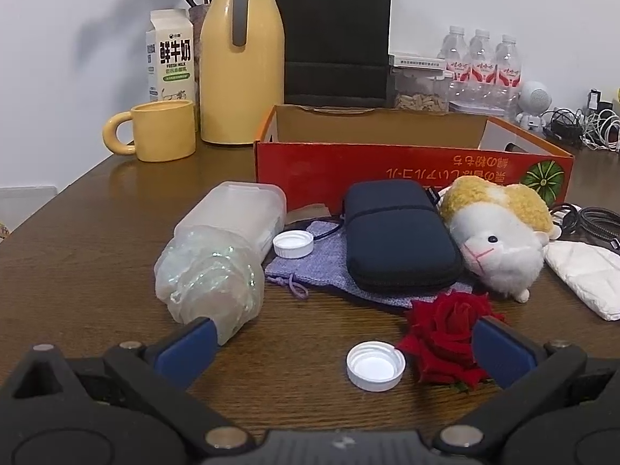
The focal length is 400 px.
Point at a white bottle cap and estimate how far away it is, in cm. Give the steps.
Position in the image: (375, 365)
Endpoints: (346, 366), (404, 366)
Span in pixels = 404 − 346 = 58 px
Physical span ≈ 2.9 cm
Depth = focal length × physical span ÷ span in pixels = 400 × 2.9 ÷ 58 = 20.0 cm
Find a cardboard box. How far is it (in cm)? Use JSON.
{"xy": [310, 152], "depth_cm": 34.2}
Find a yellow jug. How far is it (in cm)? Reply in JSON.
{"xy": [241, 76], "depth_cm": 55.9}
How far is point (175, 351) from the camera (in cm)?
10.9
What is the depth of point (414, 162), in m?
0.357
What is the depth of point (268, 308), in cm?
24.7
